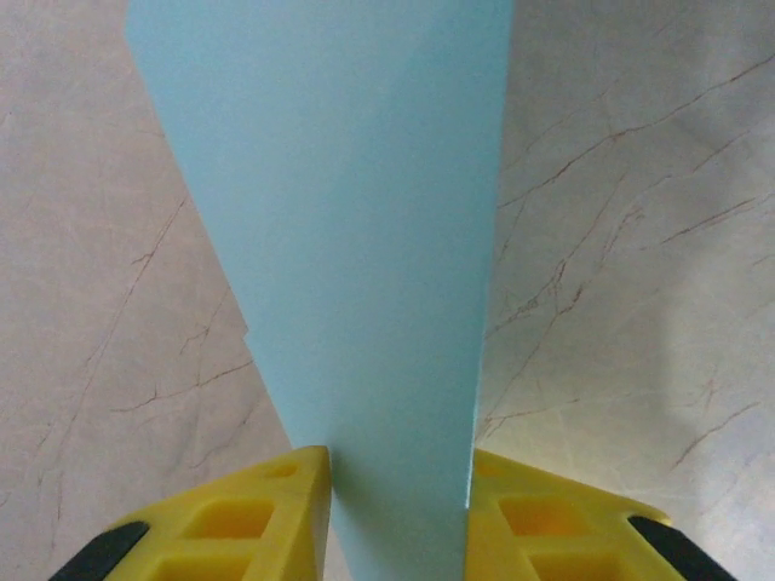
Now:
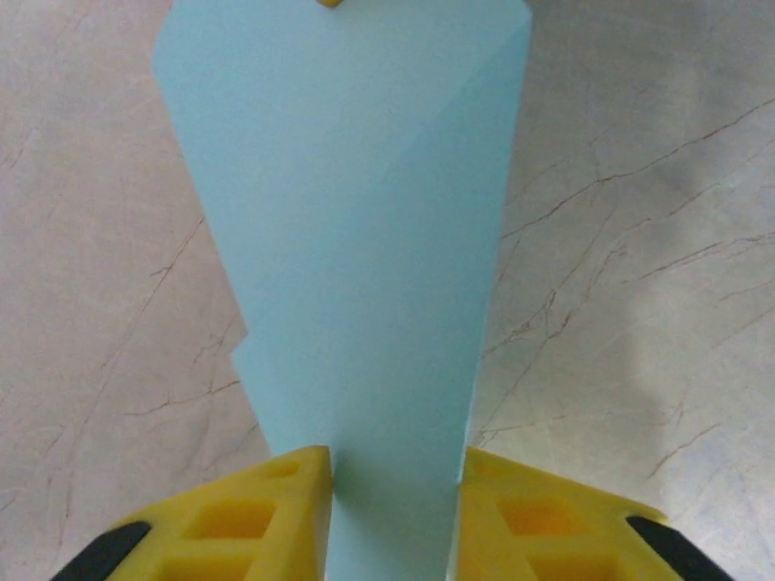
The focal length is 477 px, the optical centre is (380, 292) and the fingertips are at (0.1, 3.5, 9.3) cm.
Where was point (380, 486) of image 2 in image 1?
[381, 484]
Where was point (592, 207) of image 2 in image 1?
[604, 166]
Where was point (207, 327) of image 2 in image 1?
[192, 316]
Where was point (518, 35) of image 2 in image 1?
out of view
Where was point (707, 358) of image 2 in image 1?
[740, 331]
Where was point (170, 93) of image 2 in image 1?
[145, 67]
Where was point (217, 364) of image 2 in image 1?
[204, 355]
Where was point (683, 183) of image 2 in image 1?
[708, 133]
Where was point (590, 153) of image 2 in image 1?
[600, 105]
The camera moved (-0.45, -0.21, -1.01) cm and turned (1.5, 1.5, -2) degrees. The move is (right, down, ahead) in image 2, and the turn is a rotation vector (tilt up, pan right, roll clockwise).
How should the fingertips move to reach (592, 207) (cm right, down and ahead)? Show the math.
Same point in image 1: (604, 166)
Lens distortion: small
Without the rotation = (604, 166) rotated by (-1.5, -1.5, 2) degrees = (592, 188)
Shift in y = 188 - 207 = -19 px
Pixels from centre = 188 - 292 = -104 px
Depth = (focal length * move down - pixels from centre * move ahead) / shift = (477 * (-0.21) - (-104) * (-1.01)) / (-19) = (-100.17 - 105.04) / (-19) = -205.21 / (-19) = 10.8 cm
Right of the camera = (x - centre x) * depth / focal length = (592 - 380) * 10.8 / 477 = 4.8 cm
Down from the camera = (y - centre y) * depth / focal length = (207 - 292) * 10.8 / 477 = -1.9 cm
From the fingertips = (right, down, depth) - fingertips = (4.8, -1.9, 10.8) - (0.1, 3.5, 9.3) = (4.7, -5.4, 1.5) cm
Between the fingers? no
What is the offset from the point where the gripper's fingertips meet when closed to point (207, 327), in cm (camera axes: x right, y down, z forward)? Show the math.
Same point in image 1: (192, 316)
Lens distortion: small
Without the rotation = (192, 316) rotated by (-1.5, -1.5, 2) degrees = (176, 322)
Shift in x = 176 - 207 = -31 px
Pixels from centre = 176 - 380 = -204 px
Depth = (focal length * move right - pixels from centre * move ahead) / shift = (477 * (-0.45) - (-204) * (-1.01)) / (-31) = (-214.65 - 206.04) / (-31) = -420.69 / (-31) = 13.6 cm
Right of the camera = (x - centre x) * depth / focal length = (207 - 380) * 13.6 / 477 = -4.9 cm
Down from the camera = (y - centre y) * depth / focal length = (327 - 292) * 13.6 / 477 = 1.0 cm
From the fingertips = (right, down, depth) - fingertips = (-4.9, 1.0, 13.6) - (0.1, 3.5, 9.3) = (-5.0, -2.5, 4.3) cm
Between the fingers? no
